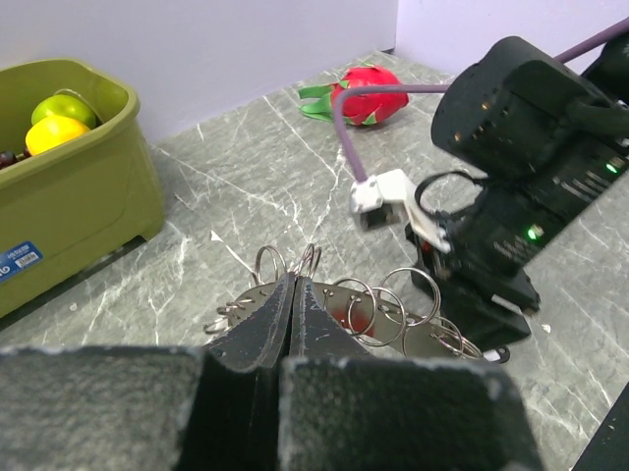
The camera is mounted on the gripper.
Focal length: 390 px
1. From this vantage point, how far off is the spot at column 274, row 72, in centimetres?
76.1 cm
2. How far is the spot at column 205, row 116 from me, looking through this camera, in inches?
28.4 in
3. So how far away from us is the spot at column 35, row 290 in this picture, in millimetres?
412 mm
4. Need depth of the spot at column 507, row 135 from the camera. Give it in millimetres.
216 mm
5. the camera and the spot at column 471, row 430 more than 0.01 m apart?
Yep
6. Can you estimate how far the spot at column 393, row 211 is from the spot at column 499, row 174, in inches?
2.9 in
